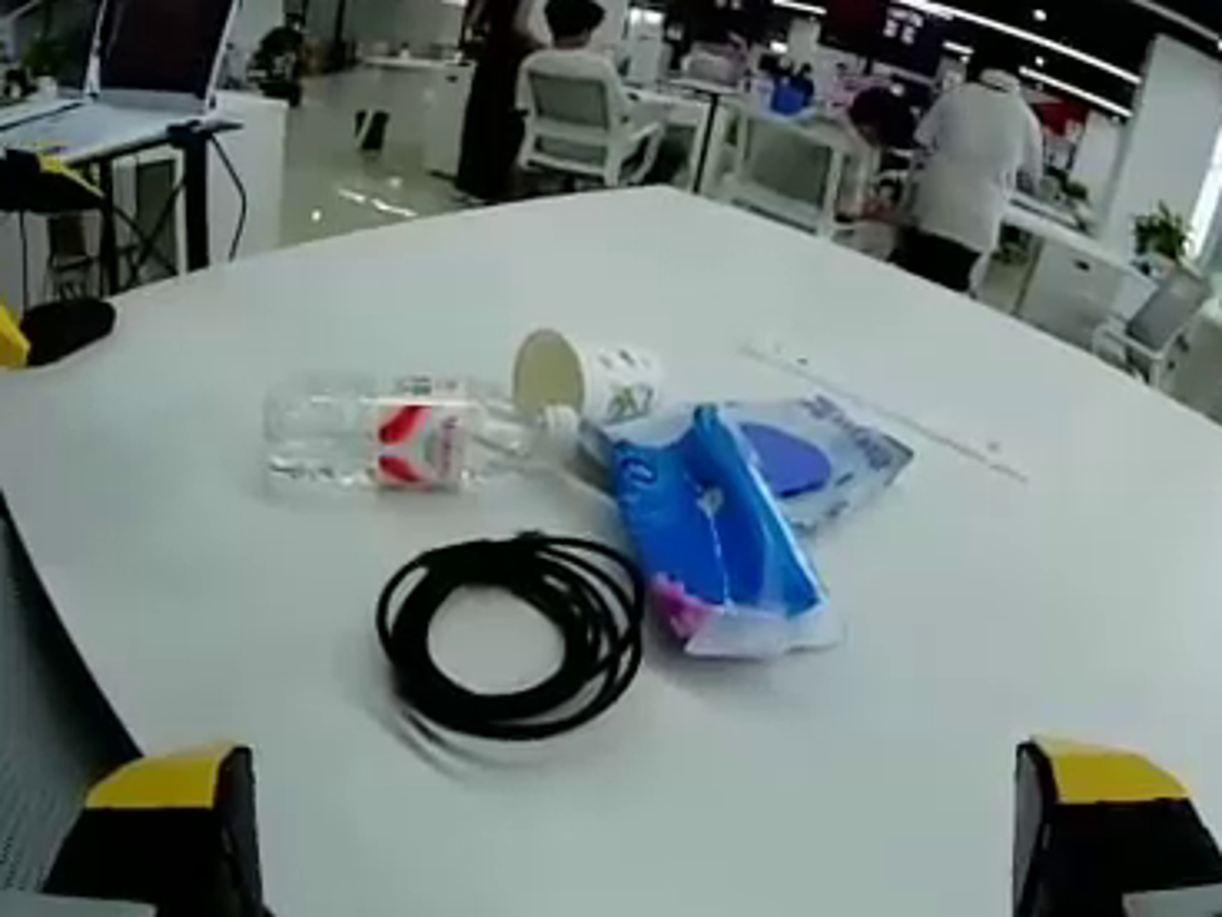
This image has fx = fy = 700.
[request] If the blue packet @ [732, 579]'s image x-coordinate (increasing rightward) were mistakenly reported using the bottle @ [333, 430]'s, would the value be too large or too small?
[reply] too small
[request] A mislabeled point sits on the bottle @ [333, 430] although it was supposed to mark the blue packet @ [732, 579]. Is the mistake an offset to the right or left?
[reply] left
[request] If objects were handed over in order from the top of the image to the bottom, which of the paper cup or the blue packet @ [732, 579] would be handed over first?
[reply] the paper cup
[request] Cropping away the upper part of the picture bit by bit, which of the paper cup or the blue packet @ [732, 579] is the last to remain?
[reply] the blue packet
